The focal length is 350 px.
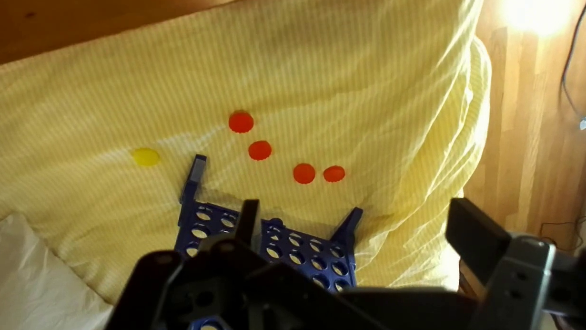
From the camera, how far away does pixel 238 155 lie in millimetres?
493

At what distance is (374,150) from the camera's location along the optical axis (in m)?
0.49

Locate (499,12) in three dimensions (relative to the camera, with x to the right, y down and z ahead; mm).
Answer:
(721, -535, 1232)

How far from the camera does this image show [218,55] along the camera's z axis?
0.41 metres

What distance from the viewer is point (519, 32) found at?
1.28m

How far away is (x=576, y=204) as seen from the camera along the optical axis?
177.8 cm

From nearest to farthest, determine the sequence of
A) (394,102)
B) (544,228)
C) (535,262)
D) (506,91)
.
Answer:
(535,262) < (394,102) < (506,91) < (544,228)

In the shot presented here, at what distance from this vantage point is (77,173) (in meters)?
0.48

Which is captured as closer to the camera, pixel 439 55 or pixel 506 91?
pixel 439 55

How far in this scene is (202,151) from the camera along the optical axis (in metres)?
0.49

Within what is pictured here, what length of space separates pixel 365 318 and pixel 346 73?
38.4 centimetres

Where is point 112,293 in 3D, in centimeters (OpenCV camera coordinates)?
(-31.9, 22.6, 61.5)

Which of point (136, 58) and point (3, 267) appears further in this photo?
point (3, 267)

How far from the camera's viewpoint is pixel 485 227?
13.1 centimetres

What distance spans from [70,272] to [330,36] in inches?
21.33

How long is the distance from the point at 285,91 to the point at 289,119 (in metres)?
0.04

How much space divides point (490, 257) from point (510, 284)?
4.2cm

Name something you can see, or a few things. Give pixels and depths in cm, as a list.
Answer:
- yellow chip (145, 156): 47.6 cm
